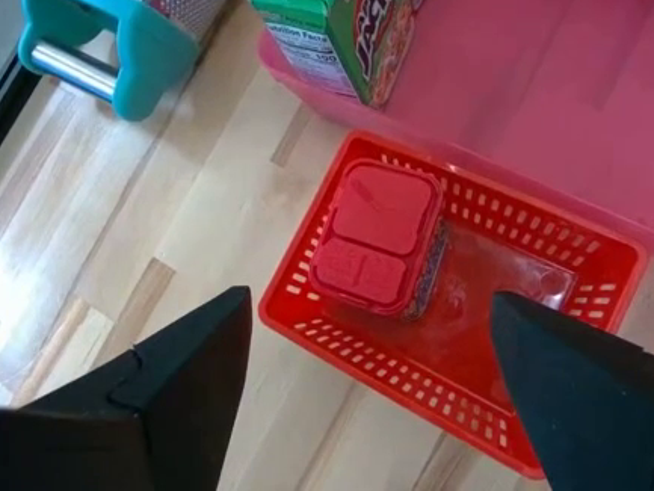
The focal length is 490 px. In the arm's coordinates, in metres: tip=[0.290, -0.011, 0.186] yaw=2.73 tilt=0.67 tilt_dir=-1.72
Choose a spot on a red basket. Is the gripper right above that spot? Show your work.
Red basket: pixel (425, 361)
Where the gripper would land: (408, 347)
Error right in the picture ~ 0.009 m
Error up in the picture ~ -0.008 m
Picture right, in the arm's axes = (cos(yaw), sin(yaw)) = (cos(2.73), sin(2.73)) = (-0.916, 0.400)
Picture up, in the arm's axes = (-sin(yaw), cos(yaw)) = (-0.400, -0.916)
Move = error right * picture right + error up * picture up = 0.009 * (-0.916, 0.400) + (-0.008) * (-0.400, -0.916) = (-0.005, 0.011) m
Target = tip + move = (0.290, -0.011) + (-0.005, 0.011) = (0.285, 0.000) m
Distance to move = sqrt((-0.005)**2 + 0.011**2) = 0.012 m
Lined up (within 0.02 m)? 0.012 < 0.02, so yes
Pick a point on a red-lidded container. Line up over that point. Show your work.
Red-lidded container: pixel (372, 262)
Where the gripper would land: (408, 347)
Error right in the picture ~ -0.011 m
Error up in the picture ~ 0.032 m
Picture right, in the arm's axes = (cos(yaw), sin(yaw)) = (cos(2.73), sin(2.73)) = (-0.916, 0.400)
Picture up, in the arm's axes = (-sin(yaw), cos(yaw)) = (-0.400, -0.916)
Move = error right * picture right + error up * picture up = -0.011 * (-0.916, 0.400) + 0.032 * (-0.400, -0.916) = (-0.003, -0.034) m
Target = tip + move = (0.290, -0.011) + (-0.003, -0.034) = (0.287, -0.045) m
Distance to move = sqrt((-0.003)**2 + (-0.034)**2) = 0.034 m
Lined up before the move (within 0.02 m)? 0.034 >= 0.02, so no
